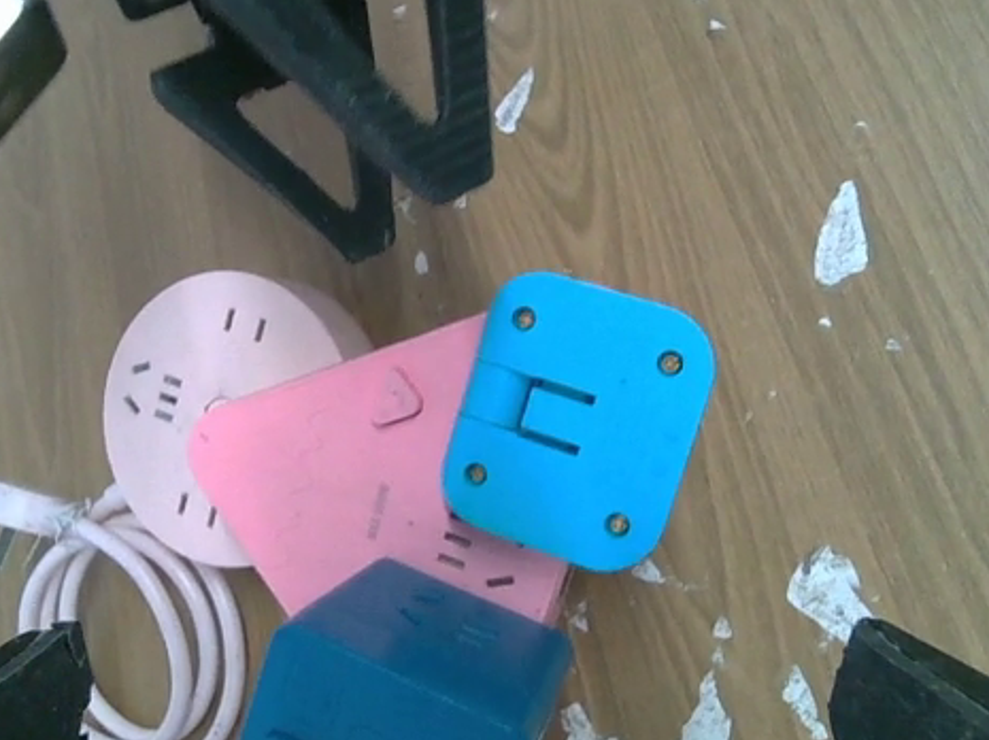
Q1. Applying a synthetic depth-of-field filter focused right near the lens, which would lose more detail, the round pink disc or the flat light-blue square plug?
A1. The round pink disc

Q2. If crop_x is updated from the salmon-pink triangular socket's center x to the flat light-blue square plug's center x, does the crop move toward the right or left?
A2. Right

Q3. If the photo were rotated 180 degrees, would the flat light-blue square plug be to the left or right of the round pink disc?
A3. Left

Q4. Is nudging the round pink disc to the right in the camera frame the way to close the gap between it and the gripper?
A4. Yes

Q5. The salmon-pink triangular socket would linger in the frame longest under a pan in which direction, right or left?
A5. Left

